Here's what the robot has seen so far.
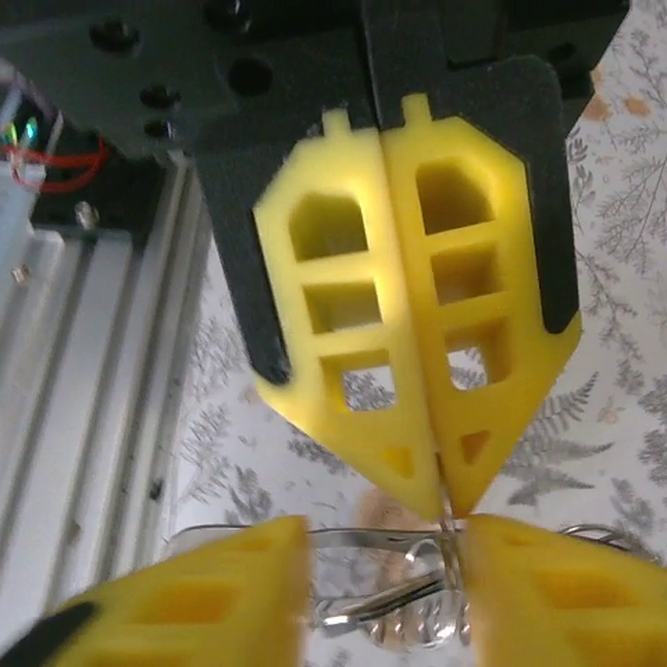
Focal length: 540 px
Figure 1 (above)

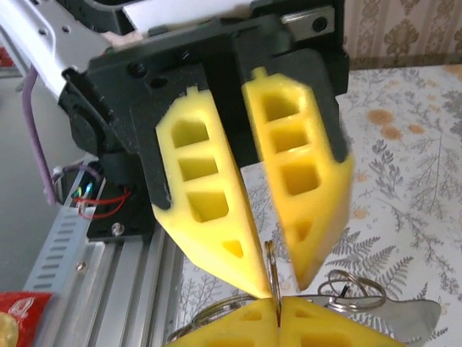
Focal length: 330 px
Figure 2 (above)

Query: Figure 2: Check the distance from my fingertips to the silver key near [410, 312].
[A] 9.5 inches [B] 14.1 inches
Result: [A] 9.5 inches
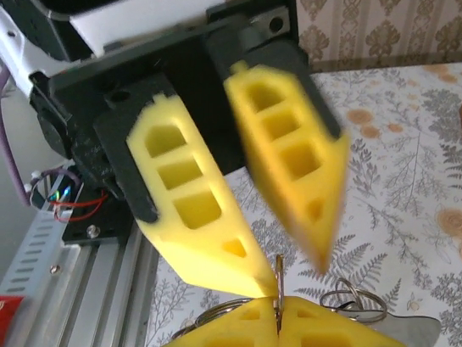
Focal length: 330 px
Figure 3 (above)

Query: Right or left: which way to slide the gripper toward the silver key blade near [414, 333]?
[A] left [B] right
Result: [B] right
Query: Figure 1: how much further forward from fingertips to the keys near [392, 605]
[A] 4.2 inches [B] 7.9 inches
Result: [A] 4.2 inches
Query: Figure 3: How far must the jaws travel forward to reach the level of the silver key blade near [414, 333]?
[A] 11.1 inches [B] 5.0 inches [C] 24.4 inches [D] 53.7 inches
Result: [B] 5.0 inches
